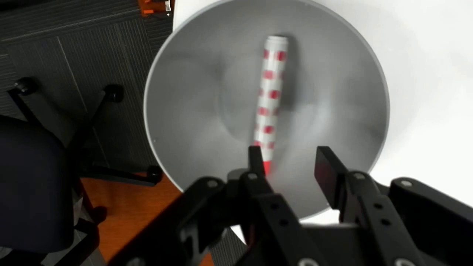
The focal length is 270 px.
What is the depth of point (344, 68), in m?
0.207
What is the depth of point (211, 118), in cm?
25.0
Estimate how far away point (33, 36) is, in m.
1.047
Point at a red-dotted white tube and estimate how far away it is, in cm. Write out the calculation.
Location: (275, 55)
Opposite edges: (257, 103), (279, 106)
Size in pixels = sqrt((279 - 257)^2 + (106 - 103)^2) = 22 px
Actual size ≈ 1.9 cm
Depth = focal length * actual size / size in pixels = 270 * 1.9 / 22 = 23.3 cm
